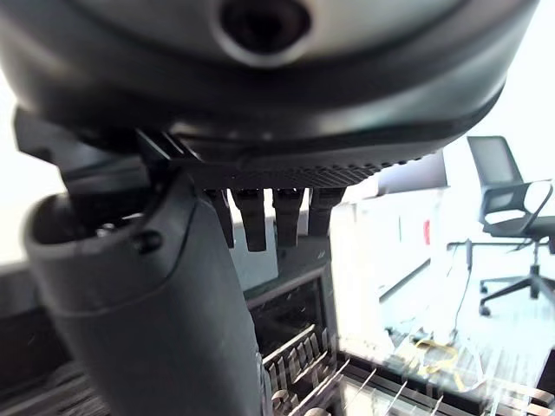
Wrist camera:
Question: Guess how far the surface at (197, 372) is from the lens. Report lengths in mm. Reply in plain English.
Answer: The distance from the camera to the surface at (197, 372) is 61 millimeters.

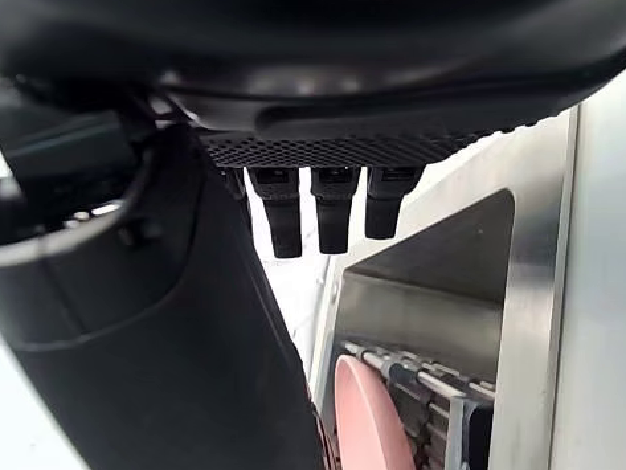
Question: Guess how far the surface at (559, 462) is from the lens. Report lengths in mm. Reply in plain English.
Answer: The distance from the camera to the surface at (559, 462) is 108 millimeters.

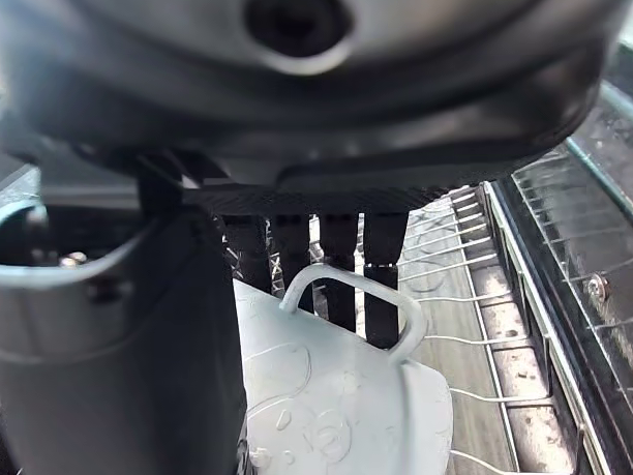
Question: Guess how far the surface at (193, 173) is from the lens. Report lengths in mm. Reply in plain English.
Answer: The distance from the camera to the surface at (193, 173) is 59 millimeters.

